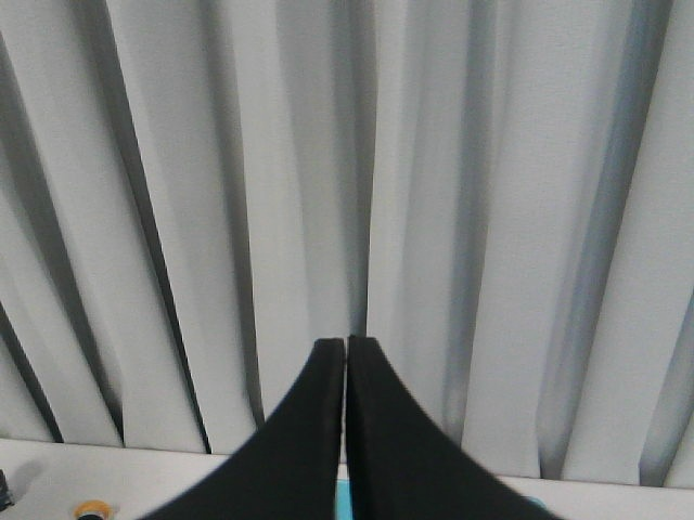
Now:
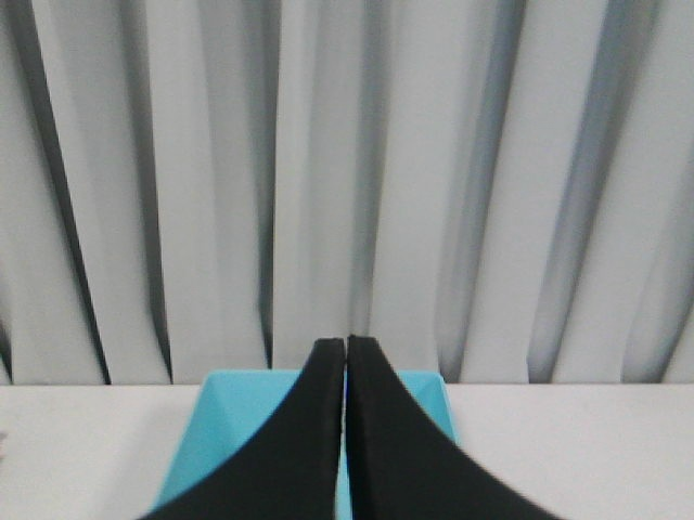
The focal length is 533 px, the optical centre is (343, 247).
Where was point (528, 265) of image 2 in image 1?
[647, 375]
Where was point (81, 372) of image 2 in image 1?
[184, 440]
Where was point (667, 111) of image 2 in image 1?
out of view
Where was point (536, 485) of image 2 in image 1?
out of view
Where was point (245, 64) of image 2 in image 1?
[340, 175]
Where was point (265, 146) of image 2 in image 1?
[359, 248]
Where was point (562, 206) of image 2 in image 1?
[690, 314]
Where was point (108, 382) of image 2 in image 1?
[209, 452]
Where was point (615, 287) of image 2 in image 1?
out of view
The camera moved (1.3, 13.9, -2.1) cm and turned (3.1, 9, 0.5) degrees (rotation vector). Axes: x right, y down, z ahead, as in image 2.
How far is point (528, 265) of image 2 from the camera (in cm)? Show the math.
In image 1: (647, 375)
Lens distortion: small
Without the rotation = (647, 375) rotated by (-3.1, -9, -0.5) degrees = (549, 393)
Disparity in y = 393 - 265 = 128 px
Pixels from centre = 393 - 247 = 146 px
Depth = (focal length * move down - pixels from centre * move ahead) / disparity = (533 * 13.9 - 146 * (-2.1)) / 128 = (7408.7 - (-306.6)) / 128 = 7715.3 / 128 = 60.3 cm
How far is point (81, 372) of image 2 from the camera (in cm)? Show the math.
In image 1: (184, 440)
Lens distortion: small
Without the rotation = (184, 440) rotated by (-3.1, -9, -0.5) degrees = (85, 489)
Disparity in y = 489 - 372 = 117 px
Pixels from centre = 489 - 247 = 242 px
Depth = (focal length * move down - pixels from centre * move ahead) / disparity = (533 * 13.9 - 242 * (-2.1)) / 117 = (7408.7 - (-508.2)) / 117 = 7916.9 / 117 = 67.7 cm
